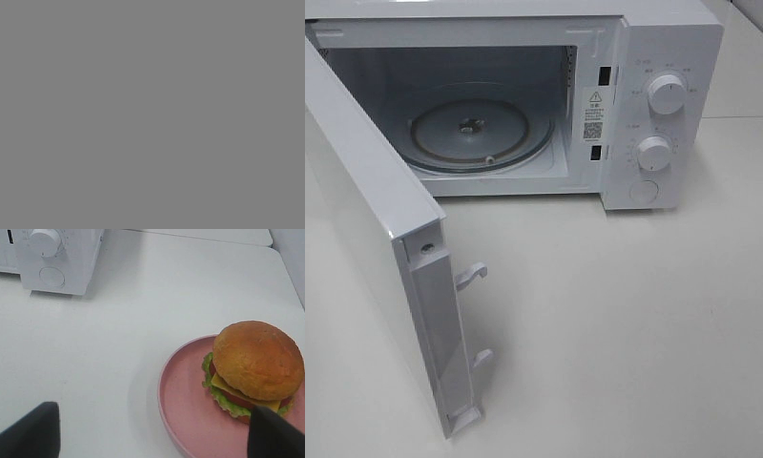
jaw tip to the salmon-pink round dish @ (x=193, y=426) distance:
269 millimetres
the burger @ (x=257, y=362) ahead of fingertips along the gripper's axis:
213 millimetres
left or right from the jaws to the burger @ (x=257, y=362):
Right
